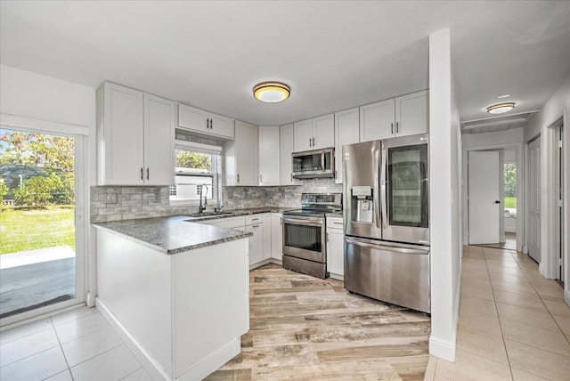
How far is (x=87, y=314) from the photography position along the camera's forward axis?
8.08 ft

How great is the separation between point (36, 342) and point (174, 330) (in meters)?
1.53

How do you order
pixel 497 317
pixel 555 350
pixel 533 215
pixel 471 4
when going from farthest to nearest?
pixel 533 215
pixel 497 317
pixel 555 350
pixel 471 4

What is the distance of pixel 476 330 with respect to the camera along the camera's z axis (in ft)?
7.07

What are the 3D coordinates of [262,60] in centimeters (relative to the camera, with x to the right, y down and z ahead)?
(-20, -113, 216)

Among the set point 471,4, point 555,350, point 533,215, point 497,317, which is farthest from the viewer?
point 533,215

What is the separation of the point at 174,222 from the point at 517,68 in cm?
374

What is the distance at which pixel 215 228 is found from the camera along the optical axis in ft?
7.10

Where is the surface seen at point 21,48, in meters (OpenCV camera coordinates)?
(-2.08, -1.12, 1.96)

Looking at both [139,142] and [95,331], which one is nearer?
[95,331]

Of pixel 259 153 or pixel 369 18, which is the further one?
pixel 259 153

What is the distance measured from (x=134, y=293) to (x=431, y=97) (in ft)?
8.68

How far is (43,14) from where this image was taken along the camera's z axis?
5.23ft

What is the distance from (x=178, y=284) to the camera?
149cm

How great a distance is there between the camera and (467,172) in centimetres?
523

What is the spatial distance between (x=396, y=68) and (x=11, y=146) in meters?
3.67

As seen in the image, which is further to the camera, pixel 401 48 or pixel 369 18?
pixel 401 48

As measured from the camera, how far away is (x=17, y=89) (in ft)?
7.43

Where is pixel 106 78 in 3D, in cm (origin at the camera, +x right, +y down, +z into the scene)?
(-178, -111, 247)

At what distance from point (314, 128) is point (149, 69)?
232cm

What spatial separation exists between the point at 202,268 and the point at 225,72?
1.80 meters

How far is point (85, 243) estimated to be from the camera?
105 inches

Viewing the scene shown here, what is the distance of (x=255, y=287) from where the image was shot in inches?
121
